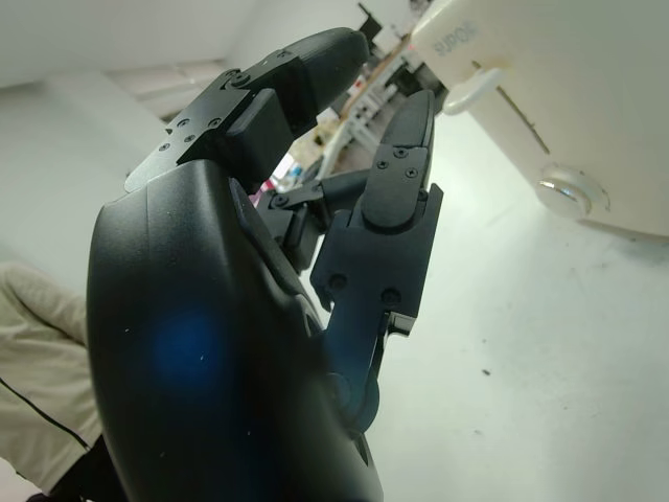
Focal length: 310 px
The round knob at (569,190) — depth? Give it in cm. -> 15 centimeters
Measure the round knob at (569,190) to the spot at pixel (630,449), straight line. Give it in cm. -> 11 centimeters
I'd like to know the distance between the spot at pixel (563,466) and the spot at pixel (546,131). Give it in cm. -> 15 centimeters
The spot at pixel (624,439) to the spot at pixel (468,26), how far? Give it in cm. -> 18 centimeters
Need depth of the spot at pixel (512,72) from the camera. Give it in cm. -> 13 centimeters
